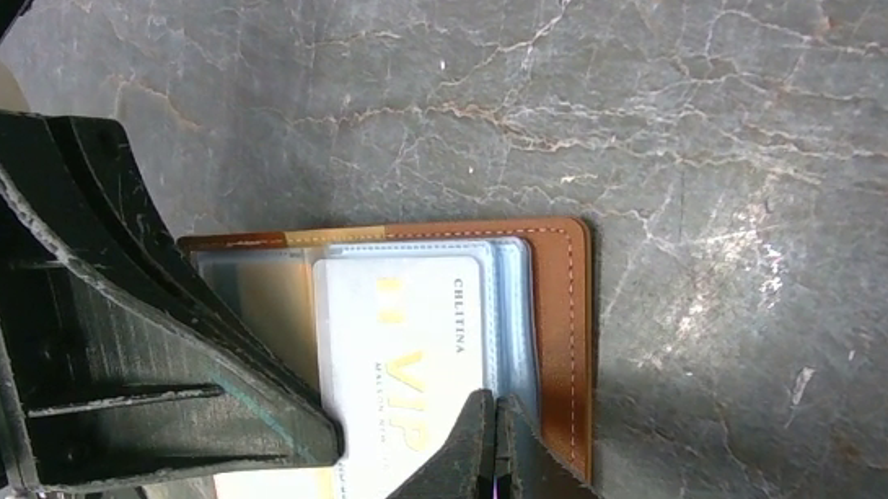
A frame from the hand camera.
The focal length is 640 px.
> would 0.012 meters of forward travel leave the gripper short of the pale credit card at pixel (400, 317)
yes
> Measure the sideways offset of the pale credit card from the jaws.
left 0.024 meters
